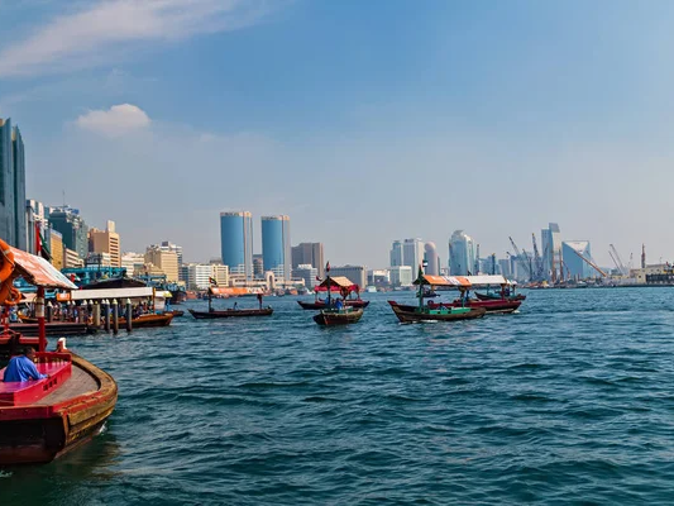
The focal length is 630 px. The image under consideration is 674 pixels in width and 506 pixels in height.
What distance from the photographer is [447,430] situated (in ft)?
56.2

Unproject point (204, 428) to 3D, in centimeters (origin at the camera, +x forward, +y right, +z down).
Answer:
(1827, -389, 513)

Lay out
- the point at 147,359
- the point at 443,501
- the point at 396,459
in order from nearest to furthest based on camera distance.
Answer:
the point at 443,501, the point at 396,459, the point at 147,359

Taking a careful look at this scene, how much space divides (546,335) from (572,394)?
26.4m

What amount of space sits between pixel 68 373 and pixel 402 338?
3137cm

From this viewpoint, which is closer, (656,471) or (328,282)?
(656,471)

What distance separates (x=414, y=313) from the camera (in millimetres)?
63153

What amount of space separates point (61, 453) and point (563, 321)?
58.9 m

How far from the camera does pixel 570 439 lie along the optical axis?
15.9 m

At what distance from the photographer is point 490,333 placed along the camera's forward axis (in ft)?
164

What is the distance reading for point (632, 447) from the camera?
1509 cm

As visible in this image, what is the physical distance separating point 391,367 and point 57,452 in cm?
1917

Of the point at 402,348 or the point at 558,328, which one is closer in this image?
the point at 402,348

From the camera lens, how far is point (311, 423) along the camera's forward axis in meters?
18.6

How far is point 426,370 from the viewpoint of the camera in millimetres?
29392

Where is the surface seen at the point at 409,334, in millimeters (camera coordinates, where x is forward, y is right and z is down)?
(51287, 5898, 6686)

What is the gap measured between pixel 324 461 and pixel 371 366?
56.0 feet

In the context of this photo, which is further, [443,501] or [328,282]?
[328,282]

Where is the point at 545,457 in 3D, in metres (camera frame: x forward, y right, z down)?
(14.37, 4.78, 4.68)

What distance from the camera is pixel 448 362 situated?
31.8 meters

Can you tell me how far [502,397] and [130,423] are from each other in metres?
12.3

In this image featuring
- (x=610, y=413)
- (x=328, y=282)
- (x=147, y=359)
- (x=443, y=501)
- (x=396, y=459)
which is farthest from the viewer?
(x=328, y=282)

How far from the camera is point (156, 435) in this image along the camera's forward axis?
17.4 meters
